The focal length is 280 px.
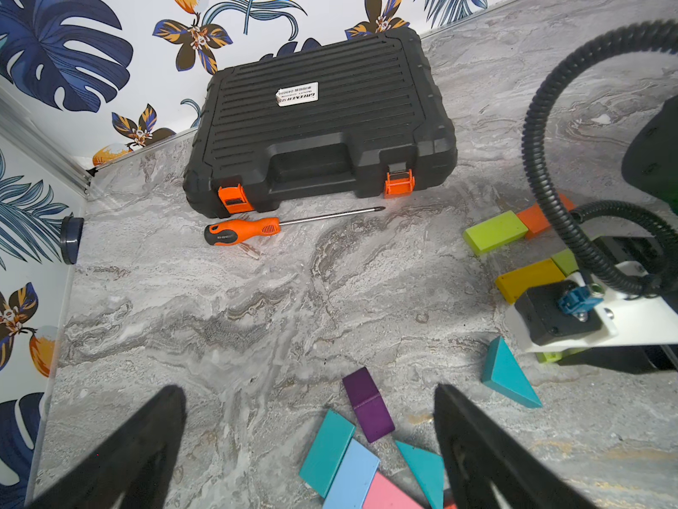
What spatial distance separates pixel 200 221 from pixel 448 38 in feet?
1.851

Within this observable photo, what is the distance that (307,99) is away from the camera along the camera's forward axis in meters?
0.415

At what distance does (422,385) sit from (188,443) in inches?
10.09

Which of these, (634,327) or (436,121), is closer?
(634,327)

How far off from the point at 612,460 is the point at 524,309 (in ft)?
0.542

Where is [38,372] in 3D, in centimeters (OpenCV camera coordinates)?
(-44.5, 16.4, 38.3)

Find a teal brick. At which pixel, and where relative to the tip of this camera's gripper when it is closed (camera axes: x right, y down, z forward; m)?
(326, 453), offset (-0.003, 0.129, 0.180)

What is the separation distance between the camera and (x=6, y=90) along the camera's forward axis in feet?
1.347

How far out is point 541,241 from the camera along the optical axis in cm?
35.8

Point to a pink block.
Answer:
[388,496]

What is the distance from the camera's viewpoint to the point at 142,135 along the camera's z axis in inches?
21.93

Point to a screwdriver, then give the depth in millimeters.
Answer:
(243, 231), 390 millimeters

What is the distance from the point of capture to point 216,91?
0.457m

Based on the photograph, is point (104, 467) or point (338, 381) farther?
point (338, 381)

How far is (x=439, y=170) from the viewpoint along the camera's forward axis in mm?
370

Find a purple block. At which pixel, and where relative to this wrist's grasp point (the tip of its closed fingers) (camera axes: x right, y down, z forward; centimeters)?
[369,406], offset (3.7, 8.8, 18.5)

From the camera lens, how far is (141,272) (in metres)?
0.409

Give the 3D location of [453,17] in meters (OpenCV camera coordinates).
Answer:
(0.239, -0.472, 0.611)

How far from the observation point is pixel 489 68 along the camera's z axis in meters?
0.501

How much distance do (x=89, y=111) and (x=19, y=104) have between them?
10.0 cm

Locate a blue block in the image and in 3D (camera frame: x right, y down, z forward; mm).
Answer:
(351,478), at (10, 186, 266)

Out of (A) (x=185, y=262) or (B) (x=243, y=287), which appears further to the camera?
(A) (x=185, y=262)
